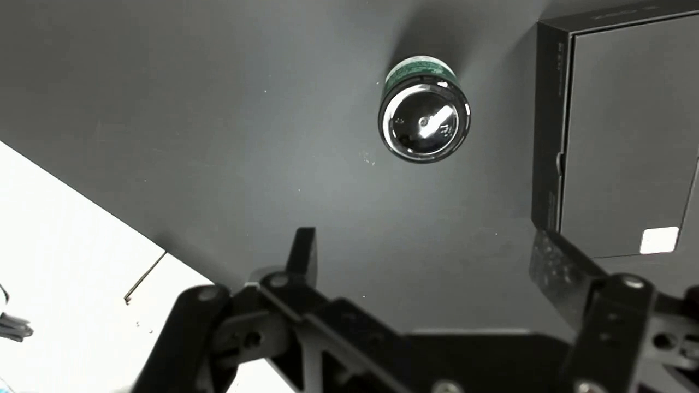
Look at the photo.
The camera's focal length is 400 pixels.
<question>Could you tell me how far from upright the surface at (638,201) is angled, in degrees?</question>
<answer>88</answer>
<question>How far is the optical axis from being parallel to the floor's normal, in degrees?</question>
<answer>29</answer>
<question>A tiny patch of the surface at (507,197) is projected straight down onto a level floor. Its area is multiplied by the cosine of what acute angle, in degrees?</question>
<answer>0</answer>
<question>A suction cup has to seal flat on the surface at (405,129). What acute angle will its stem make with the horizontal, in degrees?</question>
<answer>87</answer>
